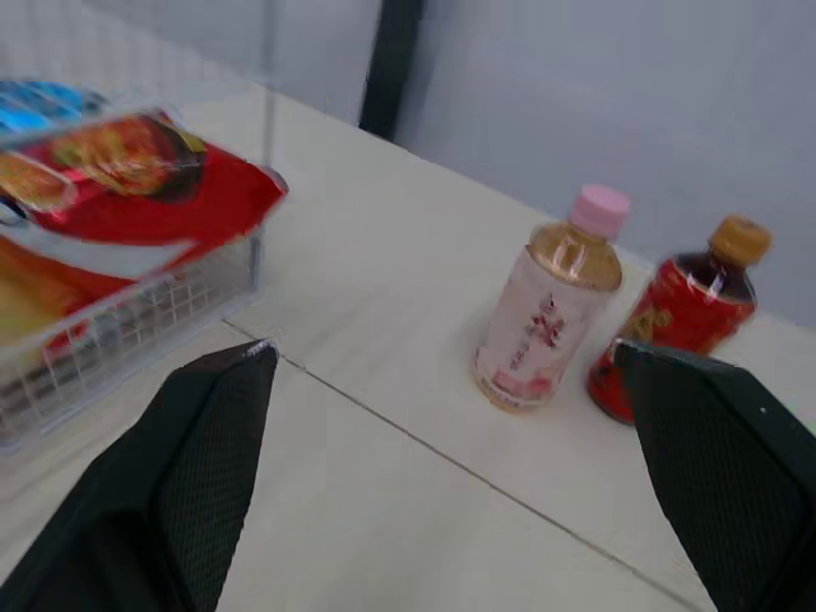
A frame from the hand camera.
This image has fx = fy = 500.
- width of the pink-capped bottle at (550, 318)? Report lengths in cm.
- roughly 6 cm
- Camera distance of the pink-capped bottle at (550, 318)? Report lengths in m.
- Somewhere near 0.29 m.
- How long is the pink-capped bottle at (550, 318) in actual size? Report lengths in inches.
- It's about 6 in long.
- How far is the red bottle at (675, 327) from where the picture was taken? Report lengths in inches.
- It's 12 in away.
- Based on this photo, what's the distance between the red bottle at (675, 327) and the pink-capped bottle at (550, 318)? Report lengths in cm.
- Roughly 8 cm in a straight line.
